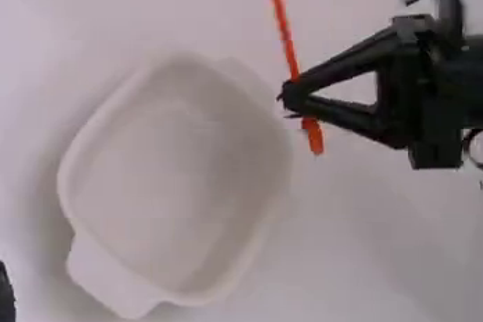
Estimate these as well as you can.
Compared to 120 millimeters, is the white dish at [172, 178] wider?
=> yes
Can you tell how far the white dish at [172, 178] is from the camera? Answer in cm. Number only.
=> 42.2
